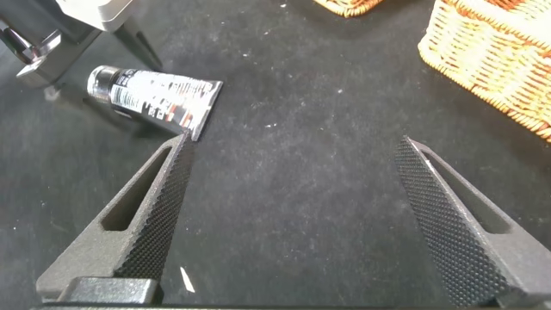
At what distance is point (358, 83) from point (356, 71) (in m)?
0.02

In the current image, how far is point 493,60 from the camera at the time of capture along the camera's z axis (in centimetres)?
20.2

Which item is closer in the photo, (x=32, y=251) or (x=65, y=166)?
(x=32, y=251)

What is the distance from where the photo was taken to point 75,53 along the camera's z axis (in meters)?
0.24

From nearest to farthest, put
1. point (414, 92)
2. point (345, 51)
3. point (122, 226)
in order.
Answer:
point (122, 226)
point (414, 92)
point (345, 51)

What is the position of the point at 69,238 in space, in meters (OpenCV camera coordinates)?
(-0.191, 0.076, 0.259)

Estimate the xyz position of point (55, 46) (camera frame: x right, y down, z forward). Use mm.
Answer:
(-179, -92, 227)

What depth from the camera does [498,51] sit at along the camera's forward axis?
7.69 inches

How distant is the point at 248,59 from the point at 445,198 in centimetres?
27.2

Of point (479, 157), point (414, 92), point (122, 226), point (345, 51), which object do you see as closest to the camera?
point (122, 226)

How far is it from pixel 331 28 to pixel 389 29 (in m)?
0.06

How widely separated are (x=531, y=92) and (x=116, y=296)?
26.4cm

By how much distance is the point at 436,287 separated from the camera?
176 millimetres

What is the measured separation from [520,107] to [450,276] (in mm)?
192

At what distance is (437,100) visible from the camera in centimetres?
23.7

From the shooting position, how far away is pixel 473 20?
19.7 cm

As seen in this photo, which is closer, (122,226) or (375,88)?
(122,226)

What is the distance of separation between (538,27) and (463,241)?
0.18 metres

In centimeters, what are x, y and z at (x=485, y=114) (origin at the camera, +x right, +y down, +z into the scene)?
(17.0, -3.5, 22.2)

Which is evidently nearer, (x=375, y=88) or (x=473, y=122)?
(x=473, y=122)

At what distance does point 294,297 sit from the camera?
193mm

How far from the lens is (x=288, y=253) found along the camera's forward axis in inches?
8.20

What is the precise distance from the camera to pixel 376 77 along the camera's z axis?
0.26 metres
